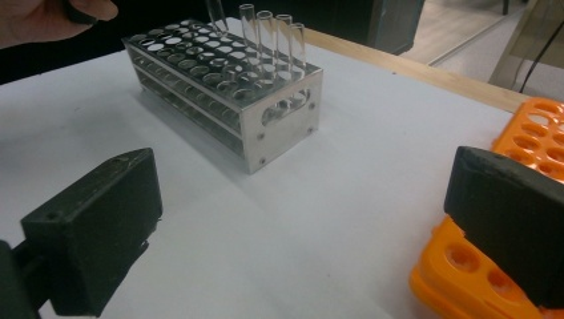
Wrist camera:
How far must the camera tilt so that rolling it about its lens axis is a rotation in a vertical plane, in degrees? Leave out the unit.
43
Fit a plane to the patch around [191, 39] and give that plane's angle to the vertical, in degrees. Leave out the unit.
90
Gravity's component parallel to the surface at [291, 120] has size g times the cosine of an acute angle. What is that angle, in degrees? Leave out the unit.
2
